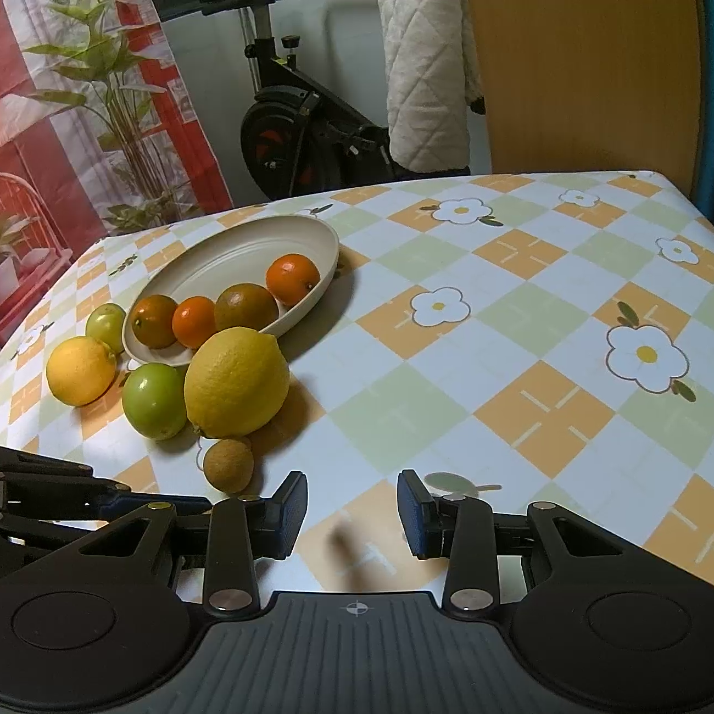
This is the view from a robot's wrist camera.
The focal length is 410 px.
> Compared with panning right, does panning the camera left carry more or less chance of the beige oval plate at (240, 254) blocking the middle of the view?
More.
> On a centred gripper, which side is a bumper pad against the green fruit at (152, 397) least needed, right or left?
Right.
